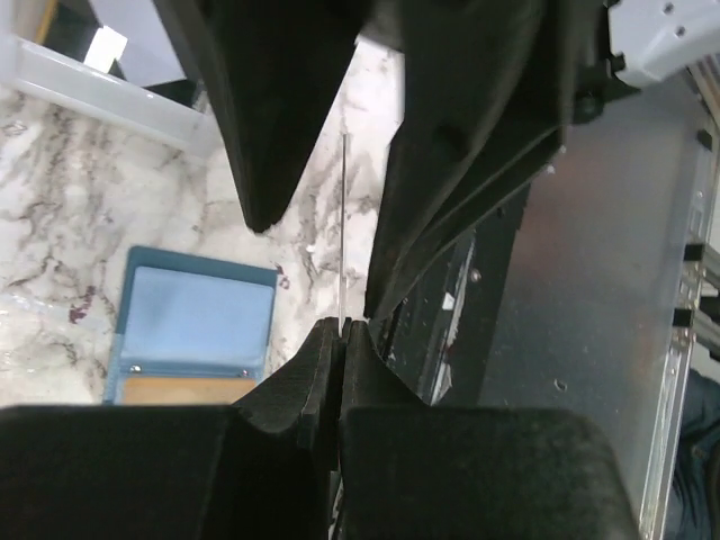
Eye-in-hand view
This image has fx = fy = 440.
| estimated depth of the point at [621, 425] | 60.4 centimeters |
| depth reading for the point at [699, 114] | 75.0 centimeters |
| the point at [384, 338] z distance from camera | 40.0 centimeters |
